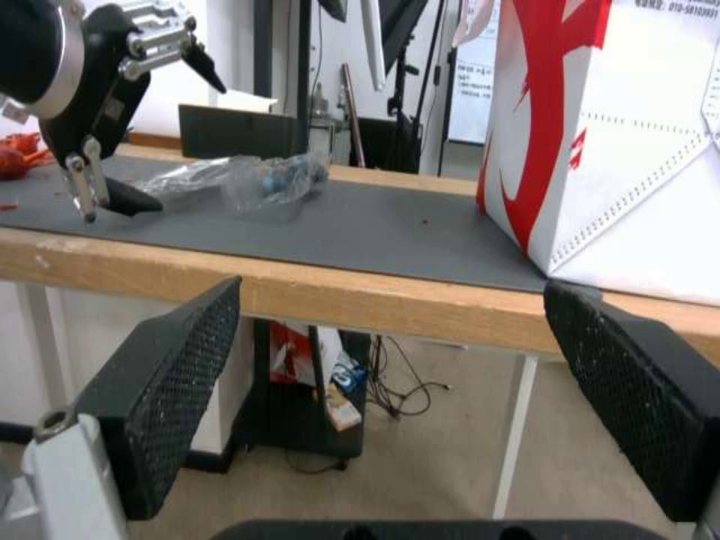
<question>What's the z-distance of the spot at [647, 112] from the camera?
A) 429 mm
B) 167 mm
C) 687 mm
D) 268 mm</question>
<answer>D)</answer>
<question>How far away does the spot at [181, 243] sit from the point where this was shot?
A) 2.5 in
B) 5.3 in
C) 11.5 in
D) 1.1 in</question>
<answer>C)</answer>
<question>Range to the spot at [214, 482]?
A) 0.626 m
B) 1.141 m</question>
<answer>B)</answer>
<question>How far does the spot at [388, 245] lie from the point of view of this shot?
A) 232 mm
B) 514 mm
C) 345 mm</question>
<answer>C)</answer>
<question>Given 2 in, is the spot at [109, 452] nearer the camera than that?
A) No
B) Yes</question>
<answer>A)</answer>
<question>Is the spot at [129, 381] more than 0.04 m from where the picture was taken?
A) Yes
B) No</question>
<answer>A)</answer>
